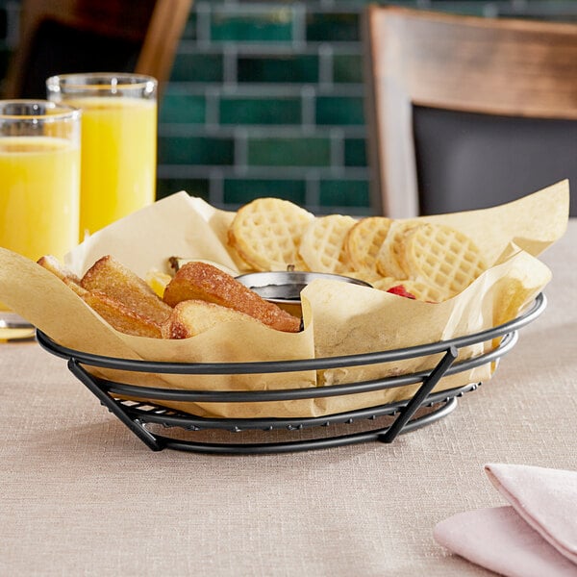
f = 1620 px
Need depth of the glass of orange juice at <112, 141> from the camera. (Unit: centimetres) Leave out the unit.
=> 109.4
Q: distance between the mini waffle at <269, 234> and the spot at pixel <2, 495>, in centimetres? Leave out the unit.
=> 25.0
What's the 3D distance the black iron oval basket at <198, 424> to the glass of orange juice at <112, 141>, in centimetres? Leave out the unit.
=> 42.4
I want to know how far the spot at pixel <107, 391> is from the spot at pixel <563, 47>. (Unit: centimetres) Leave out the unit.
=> 74.9
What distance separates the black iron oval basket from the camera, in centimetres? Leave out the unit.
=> 70.8
